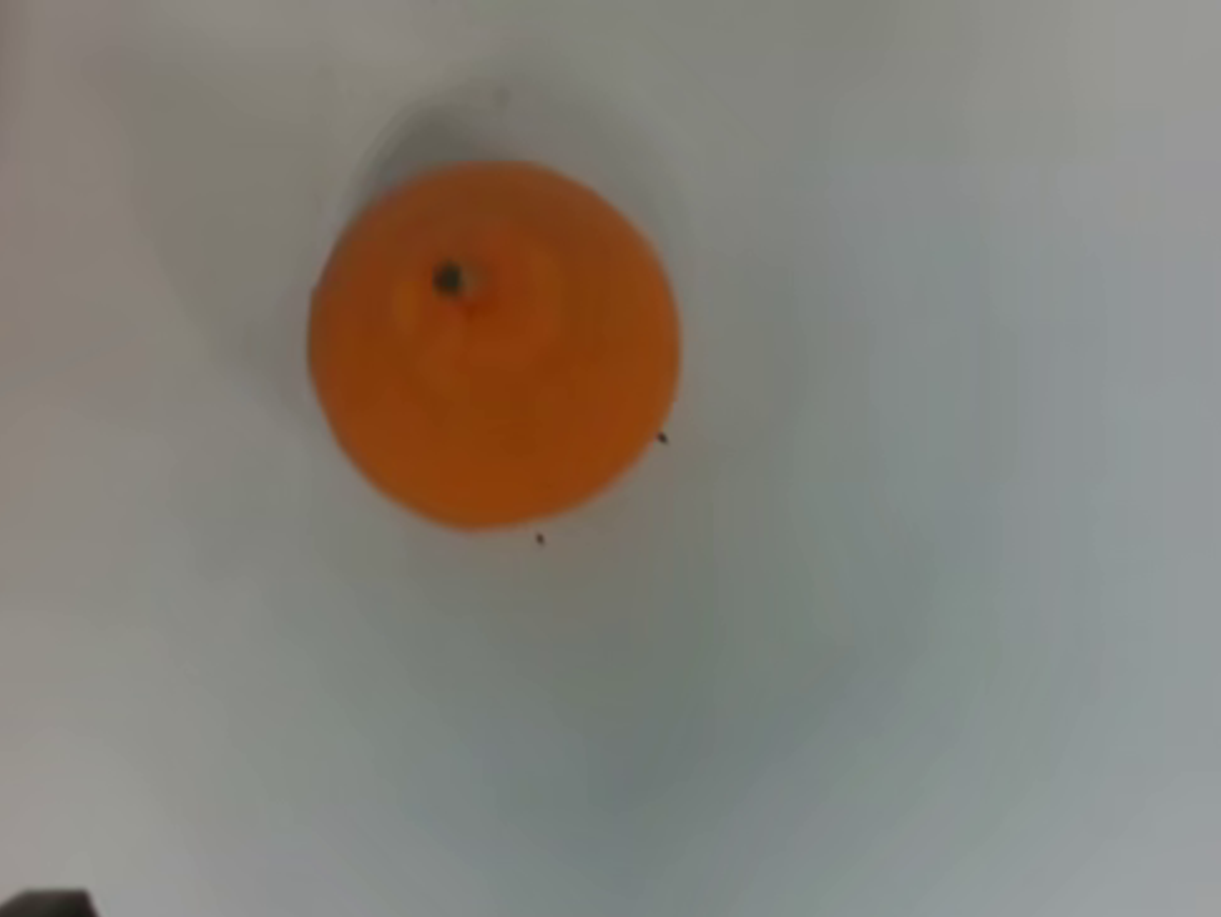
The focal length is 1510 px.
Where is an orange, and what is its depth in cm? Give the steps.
Position in the image: (491, 312)
Edges: (413, 180), (575, 504)
Span in the image = √((575 - 413)² + (504 - 180)²) = 362 px
Physical span ≈ 8.1 cm
Distance from the camera = focal length × physical span / span in the image = 1510 × 8.1 / 362 = 33.8 cm
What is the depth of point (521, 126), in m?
0.40
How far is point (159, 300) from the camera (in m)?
0.39
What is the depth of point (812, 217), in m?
0.39
